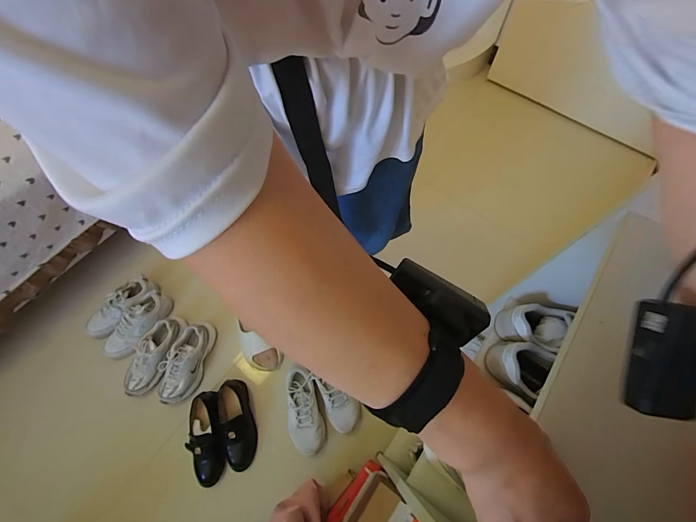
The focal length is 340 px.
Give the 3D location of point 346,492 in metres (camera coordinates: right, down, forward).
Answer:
(-0.003, 0.530, 0.767)

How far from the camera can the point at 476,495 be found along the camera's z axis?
0.748ft

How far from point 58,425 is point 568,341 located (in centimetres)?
126.0

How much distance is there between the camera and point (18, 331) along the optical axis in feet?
3.17

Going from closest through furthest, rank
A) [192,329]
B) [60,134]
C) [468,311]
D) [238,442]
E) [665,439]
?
[60,134]
[468,311]
[665,439]
[238,442]
[192,329]

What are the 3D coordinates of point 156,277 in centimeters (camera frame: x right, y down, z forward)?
(-62.4, 5.3, 109.2)

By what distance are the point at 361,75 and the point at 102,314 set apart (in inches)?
43.27

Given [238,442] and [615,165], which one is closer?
[238,442]

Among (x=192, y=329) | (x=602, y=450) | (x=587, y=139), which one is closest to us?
(x=602, y=450)

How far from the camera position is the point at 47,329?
101.6cm

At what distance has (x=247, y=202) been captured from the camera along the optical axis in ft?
0.43

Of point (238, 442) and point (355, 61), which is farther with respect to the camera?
point (238, 442)

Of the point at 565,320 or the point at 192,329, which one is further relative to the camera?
the point at 192,329

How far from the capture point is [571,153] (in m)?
1.19

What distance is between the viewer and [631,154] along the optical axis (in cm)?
105.6

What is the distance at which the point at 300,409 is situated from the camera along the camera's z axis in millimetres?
910

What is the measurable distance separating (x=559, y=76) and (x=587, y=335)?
130.0cm

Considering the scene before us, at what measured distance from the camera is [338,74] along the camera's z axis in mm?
322

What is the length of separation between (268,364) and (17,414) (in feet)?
2.09

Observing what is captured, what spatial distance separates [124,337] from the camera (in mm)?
1001

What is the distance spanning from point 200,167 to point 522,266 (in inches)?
49.10

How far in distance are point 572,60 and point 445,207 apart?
0.67 m

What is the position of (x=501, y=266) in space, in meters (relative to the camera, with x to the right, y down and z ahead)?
(0.555, 0.021, 1.217)
